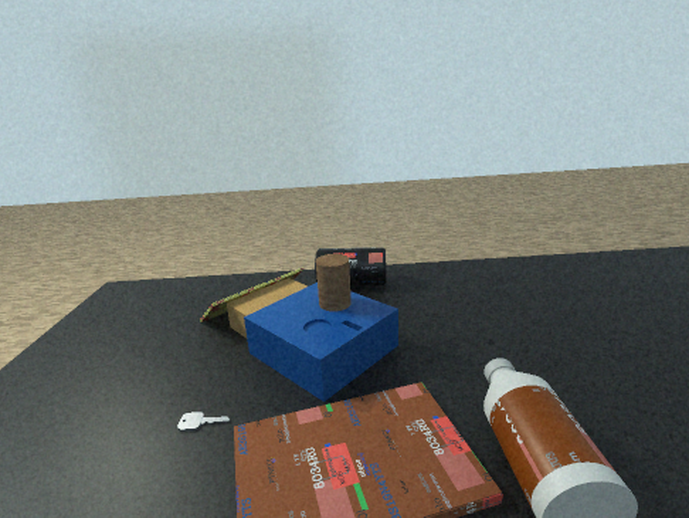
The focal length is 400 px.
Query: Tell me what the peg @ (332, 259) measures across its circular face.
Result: 4 cm
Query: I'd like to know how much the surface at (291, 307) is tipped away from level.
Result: 0°
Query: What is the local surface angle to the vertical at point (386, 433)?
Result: 90°
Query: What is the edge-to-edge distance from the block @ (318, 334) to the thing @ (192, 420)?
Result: 8 cm
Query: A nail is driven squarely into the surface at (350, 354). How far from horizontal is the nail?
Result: 0°
